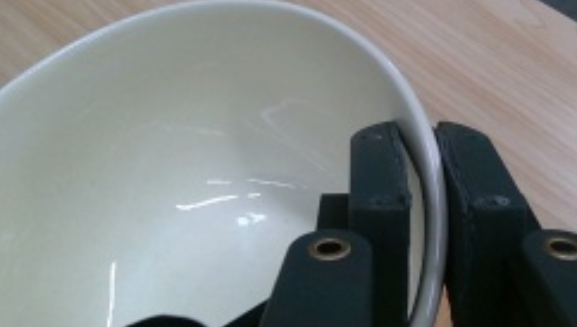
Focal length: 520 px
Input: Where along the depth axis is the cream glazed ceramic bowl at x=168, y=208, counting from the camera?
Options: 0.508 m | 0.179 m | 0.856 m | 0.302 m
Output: 0.179 m
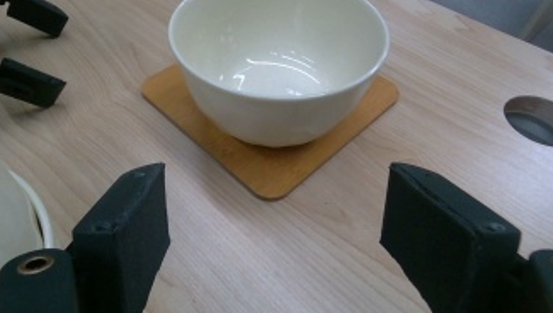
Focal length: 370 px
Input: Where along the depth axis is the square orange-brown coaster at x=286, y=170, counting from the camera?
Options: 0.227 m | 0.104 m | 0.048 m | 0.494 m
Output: 0.227 m
